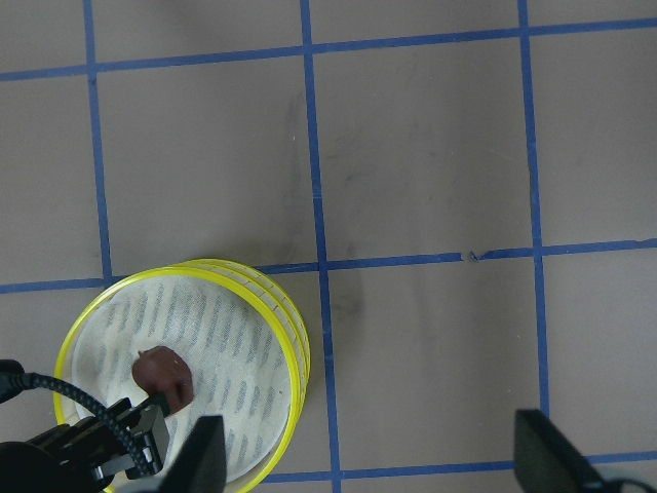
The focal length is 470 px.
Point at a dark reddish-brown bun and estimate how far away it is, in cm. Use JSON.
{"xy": [165, 375], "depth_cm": 41.8}
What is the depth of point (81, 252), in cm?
53.8
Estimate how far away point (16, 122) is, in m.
0.53
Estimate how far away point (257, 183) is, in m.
0.53
